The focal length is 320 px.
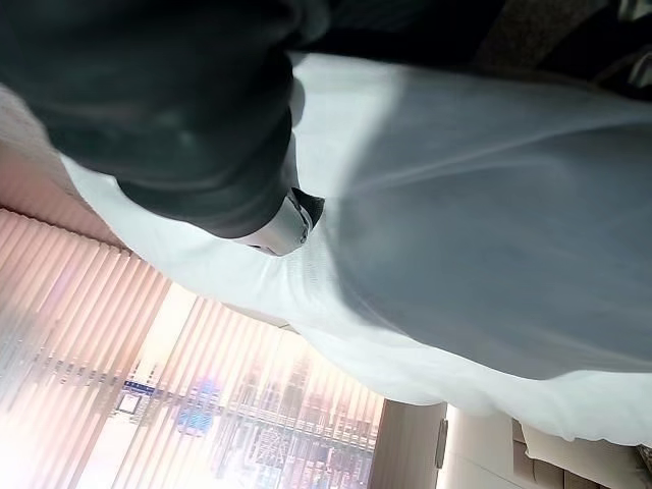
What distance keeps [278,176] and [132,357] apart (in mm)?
1650

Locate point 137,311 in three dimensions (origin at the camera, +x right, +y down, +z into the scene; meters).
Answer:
(-0.806, 0.235, 1.499)

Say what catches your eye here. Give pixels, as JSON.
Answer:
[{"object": "duvet", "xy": [488, 223]}]

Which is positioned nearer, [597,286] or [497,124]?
[497,124]

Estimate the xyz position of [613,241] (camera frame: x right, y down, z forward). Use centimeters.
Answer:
(9.4, -0.6, 9.9)

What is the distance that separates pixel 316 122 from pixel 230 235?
0.038 metres

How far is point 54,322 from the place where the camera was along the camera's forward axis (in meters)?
1.370

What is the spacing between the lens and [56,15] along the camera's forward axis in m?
0.039

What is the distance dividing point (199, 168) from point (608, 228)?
11.7cm

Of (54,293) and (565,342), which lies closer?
(565,342)

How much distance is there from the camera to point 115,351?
143.3cm

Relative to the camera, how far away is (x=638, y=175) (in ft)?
0.262

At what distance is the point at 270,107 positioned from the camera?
0.061 m

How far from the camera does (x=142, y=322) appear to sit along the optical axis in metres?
1.496

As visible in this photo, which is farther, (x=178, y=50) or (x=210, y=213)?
(x=210, y=213)

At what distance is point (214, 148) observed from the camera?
59 millimetres

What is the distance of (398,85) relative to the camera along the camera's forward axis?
0.229 ft

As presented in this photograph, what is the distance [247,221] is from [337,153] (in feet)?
0.099
